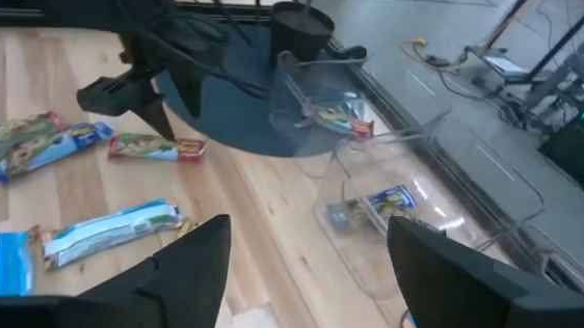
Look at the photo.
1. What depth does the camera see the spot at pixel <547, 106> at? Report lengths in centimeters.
Approx. 282.6 centimeters.
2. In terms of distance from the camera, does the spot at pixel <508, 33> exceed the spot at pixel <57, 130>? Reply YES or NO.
YES.
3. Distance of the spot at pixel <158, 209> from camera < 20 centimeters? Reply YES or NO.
NO.
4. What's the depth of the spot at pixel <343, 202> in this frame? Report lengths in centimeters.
Approx. 47.2 centimeters.
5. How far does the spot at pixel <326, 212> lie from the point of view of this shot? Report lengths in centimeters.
Approx. 45.8 centimeters.
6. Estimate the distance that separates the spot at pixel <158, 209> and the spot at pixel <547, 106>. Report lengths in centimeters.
Approx. 335.5 centimeters.
